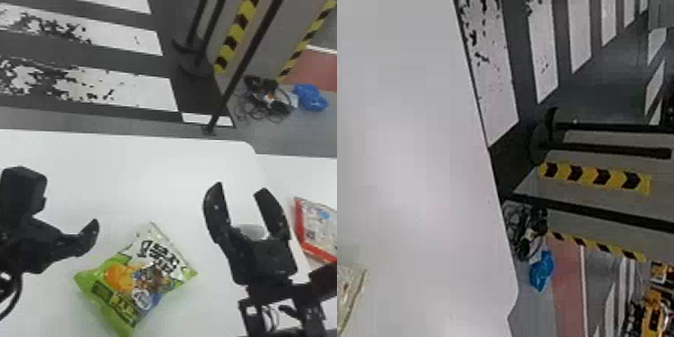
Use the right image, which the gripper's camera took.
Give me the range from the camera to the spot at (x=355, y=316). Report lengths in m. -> It's roughly 0.396 m from the lens.
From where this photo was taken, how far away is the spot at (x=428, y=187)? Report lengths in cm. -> Close to 48.6 cm.
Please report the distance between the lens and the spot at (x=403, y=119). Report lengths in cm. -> I'd estimate 42.8 cm.
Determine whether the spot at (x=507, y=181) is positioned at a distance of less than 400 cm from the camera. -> Yep
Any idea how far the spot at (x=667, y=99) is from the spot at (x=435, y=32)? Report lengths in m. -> 9.376 m
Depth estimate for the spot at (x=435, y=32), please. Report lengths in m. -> It's about 0.459 m away.
